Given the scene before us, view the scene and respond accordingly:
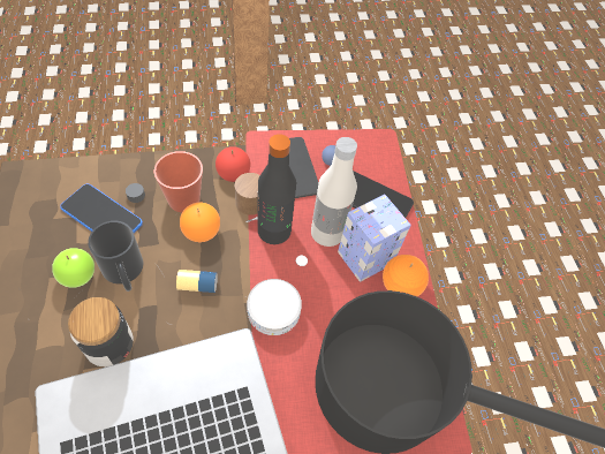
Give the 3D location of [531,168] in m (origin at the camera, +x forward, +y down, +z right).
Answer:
(2.225, -0.242, 0.951)

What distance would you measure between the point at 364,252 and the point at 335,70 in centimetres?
181.2

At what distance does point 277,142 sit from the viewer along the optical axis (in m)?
0.742

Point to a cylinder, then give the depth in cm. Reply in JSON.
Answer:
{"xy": [247, 193], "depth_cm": 91.1}

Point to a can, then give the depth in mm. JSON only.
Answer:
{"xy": [273, 307], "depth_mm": 818}

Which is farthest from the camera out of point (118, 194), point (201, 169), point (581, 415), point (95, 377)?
point (581, 415)

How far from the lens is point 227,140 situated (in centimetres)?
218.6

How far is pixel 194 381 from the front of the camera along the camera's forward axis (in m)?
0.769

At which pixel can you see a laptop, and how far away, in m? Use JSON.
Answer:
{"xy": [164, 425], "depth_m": 0.732}

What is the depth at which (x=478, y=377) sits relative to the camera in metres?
1.721

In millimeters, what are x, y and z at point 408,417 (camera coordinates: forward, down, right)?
(774, 276, 153)

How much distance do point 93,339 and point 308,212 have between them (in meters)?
0.428

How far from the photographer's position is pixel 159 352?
80.1 cm

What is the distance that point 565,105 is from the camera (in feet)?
8.042

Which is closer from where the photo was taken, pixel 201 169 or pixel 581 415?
pixel 201 169

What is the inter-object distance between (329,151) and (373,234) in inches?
10.12

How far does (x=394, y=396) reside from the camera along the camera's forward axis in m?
0.789

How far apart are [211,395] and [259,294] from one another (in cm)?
16.6

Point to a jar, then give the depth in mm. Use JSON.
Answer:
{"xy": [100, 331], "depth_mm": 709}

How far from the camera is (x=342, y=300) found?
87.2 cm

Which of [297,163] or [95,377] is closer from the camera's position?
[95,377]
